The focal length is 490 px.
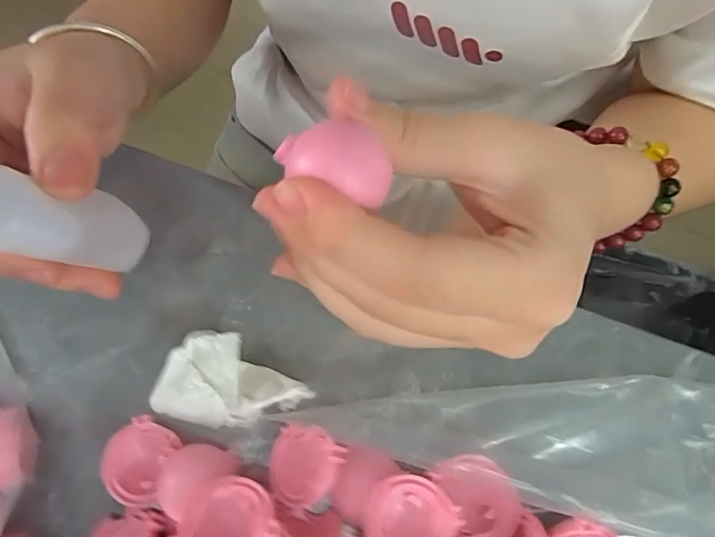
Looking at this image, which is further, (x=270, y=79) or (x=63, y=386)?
(x=270, y=79)

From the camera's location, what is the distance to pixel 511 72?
263 mm

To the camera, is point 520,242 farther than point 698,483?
No

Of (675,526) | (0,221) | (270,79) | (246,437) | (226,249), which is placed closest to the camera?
(0,221)

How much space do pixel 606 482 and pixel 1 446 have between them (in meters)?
0.22

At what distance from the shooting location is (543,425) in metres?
0.20

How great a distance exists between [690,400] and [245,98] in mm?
375

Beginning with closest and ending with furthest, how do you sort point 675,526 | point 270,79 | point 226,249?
point 675,526 < point 226,249 < point 270,79

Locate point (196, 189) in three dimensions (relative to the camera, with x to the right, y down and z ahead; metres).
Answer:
(-0.079, -0.039, 0.232)

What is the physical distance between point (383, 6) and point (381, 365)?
174 mm

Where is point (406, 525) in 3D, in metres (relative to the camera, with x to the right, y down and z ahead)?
(0.017, 0.091, 0.175)

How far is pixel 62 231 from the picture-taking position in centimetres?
13.9

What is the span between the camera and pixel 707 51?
0.24m

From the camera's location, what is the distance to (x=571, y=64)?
246mm

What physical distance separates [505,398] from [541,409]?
0.01 m

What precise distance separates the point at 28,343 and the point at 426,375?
0.582 ft

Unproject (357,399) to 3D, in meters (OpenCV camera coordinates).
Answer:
(0.000, 0.055, 0.205)

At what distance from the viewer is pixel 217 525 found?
16.3cm

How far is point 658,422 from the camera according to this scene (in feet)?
0.60

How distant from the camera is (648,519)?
0.559ft

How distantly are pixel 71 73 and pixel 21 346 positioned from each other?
0.414ft

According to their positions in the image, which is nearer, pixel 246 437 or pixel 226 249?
pixel 246 437

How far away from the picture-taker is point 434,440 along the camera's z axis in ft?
0.65
